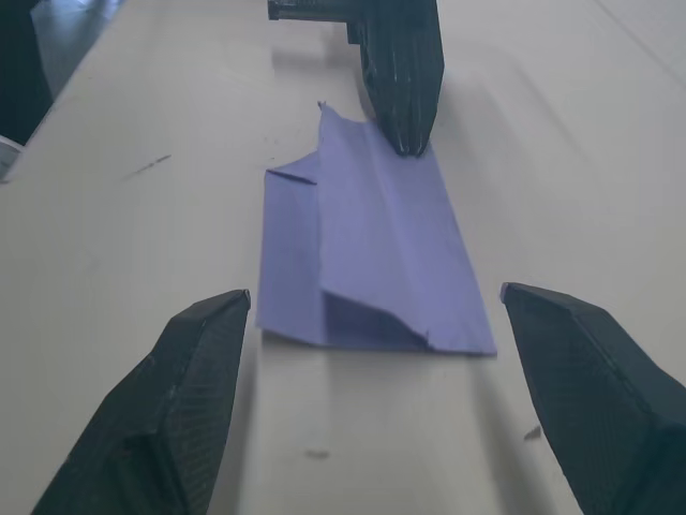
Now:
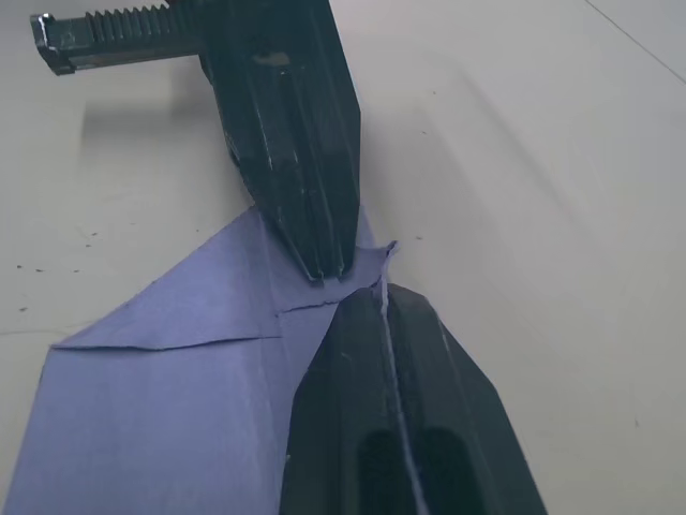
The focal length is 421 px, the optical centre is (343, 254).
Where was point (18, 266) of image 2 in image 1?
[254, 126]
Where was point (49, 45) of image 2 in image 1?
[277, 5]
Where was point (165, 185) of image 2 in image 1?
[327, 97]
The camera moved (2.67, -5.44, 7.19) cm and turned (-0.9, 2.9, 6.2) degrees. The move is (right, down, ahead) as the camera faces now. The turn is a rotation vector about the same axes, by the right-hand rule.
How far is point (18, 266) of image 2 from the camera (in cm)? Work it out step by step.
In image 1: (254, 126)
Lens distortion: small
Corrected for the turn = (254, 126) rotated by (0.9, -2.9, -6.2) degrees = (217, 129)
Disparity in x = 217 - 18 = 199 px
Pixels from centre = 217 - 343 = -126 px
Depth = (focal length · move right - pixels from centre · move ahead) / disparity = (421 · 2.67 - (-126) · 7.19) / 199 = (1124.07 - (-905.94)) / 199 = 2030.01 / 199 = 10.2 cm
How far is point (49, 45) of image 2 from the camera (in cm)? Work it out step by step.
In image 1: (277, 5)
Lens distortion: small
Corrected for the turn = (277, 5) rotated by (0.9, -2.9, -6.2) degrees = (227, 3)
Disparity in x = 227 - 49 = 178 px
Pixels from centre = 227 - 343 = -116 px
Depth = (focal length · move right - pixels from centre · move ahead) / disparity = (421 · 2.67 - (-116) · 7.19) / 178 = (1124.07 - (-834.04)) / 178 = 1958.11 / 178 = 11.0 cm
